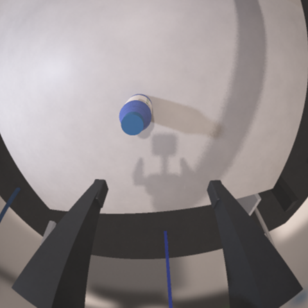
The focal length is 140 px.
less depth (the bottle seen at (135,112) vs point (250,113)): bottle seen at (135,112)
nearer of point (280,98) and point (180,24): point (180,24)
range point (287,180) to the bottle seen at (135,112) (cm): 277.3
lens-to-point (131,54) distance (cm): 20.5
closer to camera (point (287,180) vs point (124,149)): point (124,149)
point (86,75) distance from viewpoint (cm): 22.2
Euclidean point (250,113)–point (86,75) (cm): 37.0
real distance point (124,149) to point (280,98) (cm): 43.1
